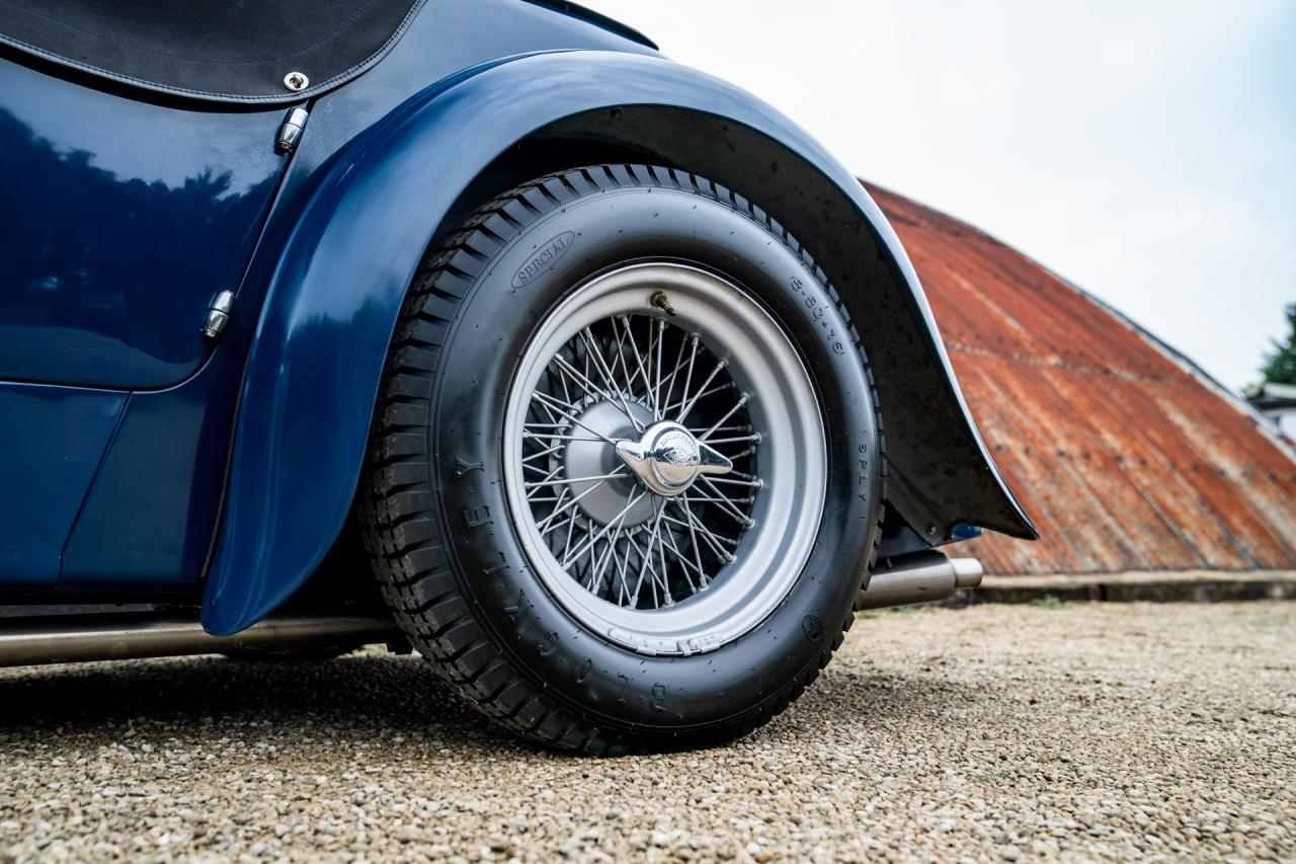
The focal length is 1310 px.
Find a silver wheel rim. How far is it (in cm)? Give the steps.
Pixel: (664, 458)
Opposite edges: (644, 263), (687, 652)
Apparent size = sqrt((687 - 644)**2 + (652 - 263)**2) = 391 px
True size ~ 48.3 cm
Distance from the camera = focal length * true size / apparent size = 1310 * 48.3 / 391 = 161.8 cm
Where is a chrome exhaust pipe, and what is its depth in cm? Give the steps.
Pixel: (919, 578)
Opposite edges: (865, 591), (980, 567)
Apparent size = sqrt((980 - 865)**2 + (591 - 567)**2) = 117 px
True size ~ 16.4 cm
Distance from the camera = focal length * true size / apparent size = 1310 * 16.4 / 117 = 183.6 cm
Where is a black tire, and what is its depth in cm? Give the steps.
Pixel: (467, 502)
Opposite edges: (581, 170), (606, 752)
Apparent size = sqrt((606 - 581)**2 + (752 - 170)**2) = 583 px
True size ~ 64.1 cm
Distance from the camera = focal length * true size / apparent size = 1310 * 64.1 / 583 = 144.0 cm
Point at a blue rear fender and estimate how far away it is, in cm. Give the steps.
Pixel: (410, 213)
Opposite edges: (254, 349), (883, 226)
Apparent size = sqrt((883 - 254)**2 + (349 - 226)**2) = 641 px
True size ~ 70.8 cm
Distance from the camera = focal length * true size / apparent size = 1310 * 70.8 / 641 = 144.7 cm
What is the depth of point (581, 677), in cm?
141.7
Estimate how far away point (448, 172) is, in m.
1.443
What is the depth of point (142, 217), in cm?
138.8
